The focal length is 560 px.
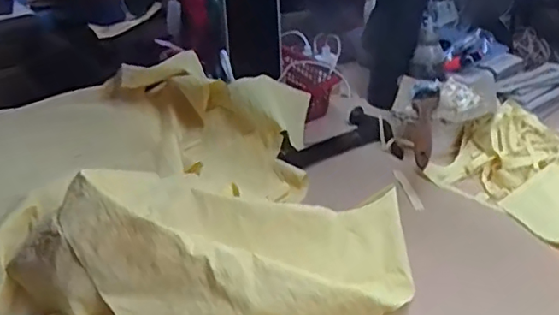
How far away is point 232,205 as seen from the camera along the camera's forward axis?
1.884 feet

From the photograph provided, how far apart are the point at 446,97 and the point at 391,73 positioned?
6.41 inches

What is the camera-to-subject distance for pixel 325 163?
0.766m

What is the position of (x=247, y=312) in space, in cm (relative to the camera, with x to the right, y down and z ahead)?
(-2.8, 13.5, 48.9)

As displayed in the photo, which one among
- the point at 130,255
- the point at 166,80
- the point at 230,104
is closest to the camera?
the point at 130,255

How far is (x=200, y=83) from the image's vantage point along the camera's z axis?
75.6cm

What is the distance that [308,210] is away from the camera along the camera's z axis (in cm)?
56.5

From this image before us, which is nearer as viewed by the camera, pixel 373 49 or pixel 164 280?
pixel 164 280

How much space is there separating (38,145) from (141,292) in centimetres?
36.4

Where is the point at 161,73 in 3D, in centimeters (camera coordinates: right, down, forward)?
(-16.2, -11.6, 80.1)

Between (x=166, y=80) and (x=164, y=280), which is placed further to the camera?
(x=166, y=80)

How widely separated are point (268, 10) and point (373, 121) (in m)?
0.216

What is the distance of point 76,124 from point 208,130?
180mm

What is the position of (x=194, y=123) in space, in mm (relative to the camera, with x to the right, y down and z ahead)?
(-118, -46, 797)

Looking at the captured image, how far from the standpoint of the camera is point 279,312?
0.494 metres

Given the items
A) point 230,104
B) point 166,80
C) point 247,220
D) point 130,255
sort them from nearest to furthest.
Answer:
1. point 130,255
2. point 247,220
3. point 230,104
4. point 166,80

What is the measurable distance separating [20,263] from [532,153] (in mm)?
593

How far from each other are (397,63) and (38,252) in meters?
0.603

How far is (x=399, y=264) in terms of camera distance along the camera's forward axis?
55.9cm

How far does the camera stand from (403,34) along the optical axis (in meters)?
0.863

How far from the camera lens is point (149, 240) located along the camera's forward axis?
0.483 m

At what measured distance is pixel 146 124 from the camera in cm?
75.5

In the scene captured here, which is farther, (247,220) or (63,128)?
(63,128)
